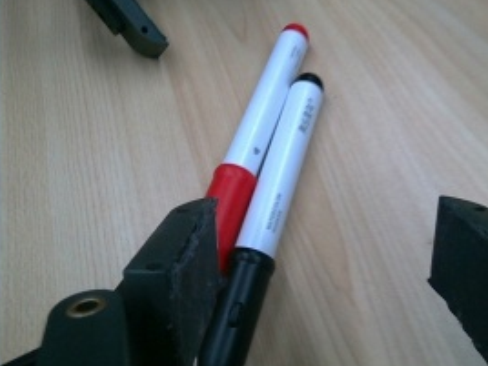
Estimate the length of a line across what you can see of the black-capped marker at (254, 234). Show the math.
Real size ≈ 1.3 cm
Opposite edges: (241, 230), (278, 242)
Size in the image = √((278 - 241)² + (242 - 230)²) = 39 px
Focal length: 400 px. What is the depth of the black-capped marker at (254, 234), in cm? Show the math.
Depth = focal length · real size / size in the image = 400 · 1.3 / 39 = 13.3 cm
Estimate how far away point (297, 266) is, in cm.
14.8
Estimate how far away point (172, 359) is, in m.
0.071
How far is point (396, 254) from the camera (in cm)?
14.9
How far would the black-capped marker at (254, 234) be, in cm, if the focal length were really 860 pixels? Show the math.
Depth = focal length · real size / size in the image = 860 · 1.3 / 39 = 28.7 cm
